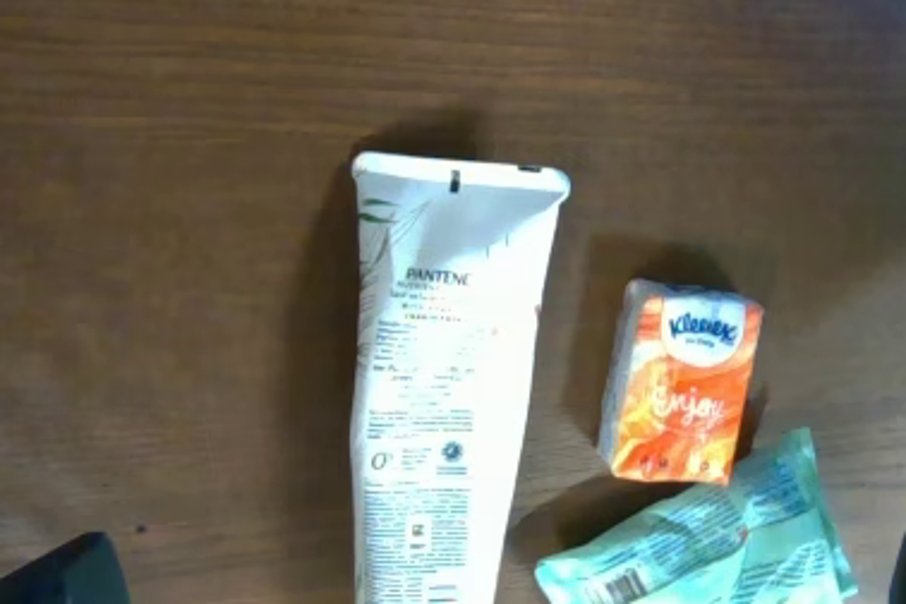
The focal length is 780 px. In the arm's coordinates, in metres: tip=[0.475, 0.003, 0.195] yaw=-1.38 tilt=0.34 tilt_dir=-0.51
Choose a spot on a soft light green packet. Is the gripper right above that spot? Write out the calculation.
Soft light green packet: at (722, 562)
Going straight down, the gripper lands at: (397, 297)
Gap right in the picture ~ 0.126 m
Gap up in the picture ~ -0.112 m
Picture right, in the arm's axes = (cos(yaw), sin(yaw)) = (cos(-1.38), sin(-1.38)) = (0.190, -0.982)
Picture up, in the arm's axes = (-sin(yaw), cos(yaw)) = (0.982, 0.190)
Move = gap right * picture right + gap up * picture up = 0.126 * (0.190, -0.982) + (-0.112) * (0.982, 0.190) = (-0.086, -0.145) m
Goal = tip + move = (0.475, 0.003) + (-0.086, -0.145) = (0.389, -0.142) m
Length of the move = sqrt((-0.086)**2 + (-0.145)**2) = 0.169 m
Lined up (within 0.02 m)? 0.169 >= 0.02, so no
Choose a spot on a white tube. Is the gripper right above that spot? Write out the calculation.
White tube: at (456, 219)
Going straight down, the gripper lands at: (397, 297)
Gap right in the picture ~ 0.020 m
Gap up in the picture ~ 0.026 m
Picture right, in the arm's axes = (cos(yaw), sin(yaw)) = (cos(-1.38), sin(-1.38)) = (0.190, -0.982)
Picture up, in the arm's axes = (-sin(yaw), cos(yaw)) = (0.982, 0.190)
Move = gap right * picture right + gap up * picture up = 0.020 * (0.190, -0.982) + 0.026 * (0.982, 0.190) = (0.029, -0.015) m
Goal = tip + move = (0.475, 0.003) + (0.029, -0.015) = (0.504, -0.012) m
Length of the move = sqrt(0.029**2 + (-0.015)**2) = 0.033 m
Lined up (within 0.02 m)? 0.033 >= 0.02, so no
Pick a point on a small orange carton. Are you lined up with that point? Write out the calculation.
Small orange carton: at (686, 341)
Going straight down, the gripper lands at: (397, 297)
Gap right in the picture ~ 0.108 m
Gap up in the picture ~ -0.022 m
Picture right, in the arm's axes = (cos(yaw), sin(yaw)) = (cos(-1.38), sin(-1.38)) = (0.190, -0.982)
Picture up, in the arm's axes = (-sin(yaw), cos(yaw)) = (0.982, 0.190)
Move = gap right * picture right + gap up * picture up = 0.108 * (0.190, -0.982) + (-0.022) * (0.982, 0.190) = (-0.001, -0.110) m
Goal = tip + move = (0.475, 0.003) + (-0.001, -0.110) = (0.474, -0.107) m
Length of the move = sqrt((-0.001)**2 + (-0.110)**2) = 0.110 m
Lined up (within 0.02 m)? 0.110 >= 0.02, so no
